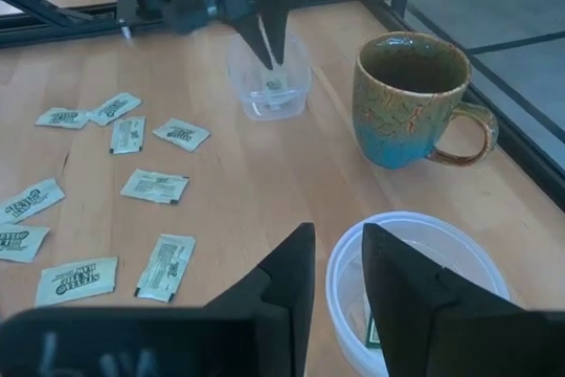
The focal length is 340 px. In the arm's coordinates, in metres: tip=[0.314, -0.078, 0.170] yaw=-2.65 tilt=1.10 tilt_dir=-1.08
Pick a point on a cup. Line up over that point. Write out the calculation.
Cup: pixel (412, 67)
Going straight down, the gripper lands: below the image
Offset right in the image ≈ 0.098 m
Offset up in the image ≈ 0.259 m
Image right, in the arm's axes = (cos(yaw), sin(yaw)) = (cos(-2.65), sin(-2.65)) = (-0.882, -0.472)
Image up, in the arm's axes = (-sin(yaw), cos(yaw)) = (0.472, -0.882)
Move = offset right × image right + offset up × image up = 0.098 × (-0.882, -0.472) + 0.259 × (0.472, -0.882) = (0.036, -0.275) m
New position = tip + move = (0.314, -0.078) + (0.036, -0.275) = (0.350, -0.353) m
Distance to move = √(0.036² + (-0.275)²) = 0.277 m
Lined up already (within 0.02 m)? 0.277 ≥ 0.02, so no
